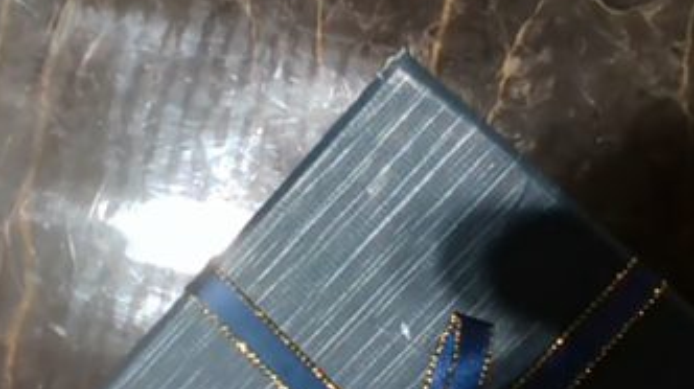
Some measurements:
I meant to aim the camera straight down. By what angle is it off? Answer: 3°
